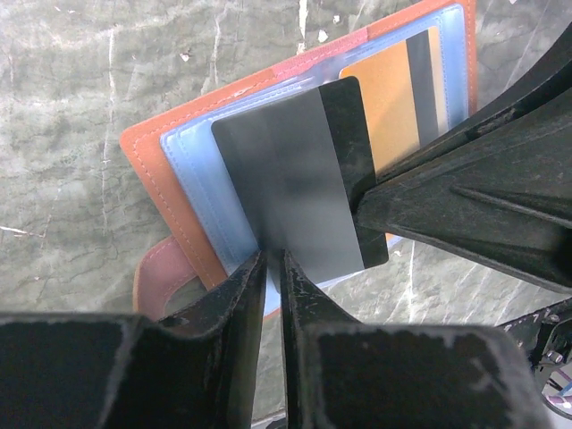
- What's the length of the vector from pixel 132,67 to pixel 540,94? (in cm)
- I get 13.6 cm.
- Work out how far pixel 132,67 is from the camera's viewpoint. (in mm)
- 111 mm or so.
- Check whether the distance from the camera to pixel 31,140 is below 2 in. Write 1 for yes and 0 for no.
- 0
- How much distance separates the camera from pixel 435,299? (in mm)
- Estimated at 232 mm.
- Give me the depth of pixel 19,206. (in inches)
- Approximately 4.3 in.
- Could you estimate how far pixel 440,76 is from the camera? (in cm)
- Estimated at 15.5 cm.
